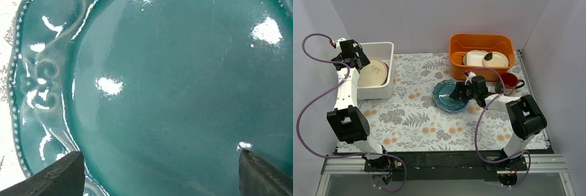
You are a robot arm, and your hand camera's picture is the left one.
Q1. What's the approach-axis offset to the teal plate near column 209, row 74 from the fingertips? Report lengths in inches. Number only.
A1. 1.7

Q2. I'm aiming for the teal plate near column 209, row 74: left or right from here?
A2. right

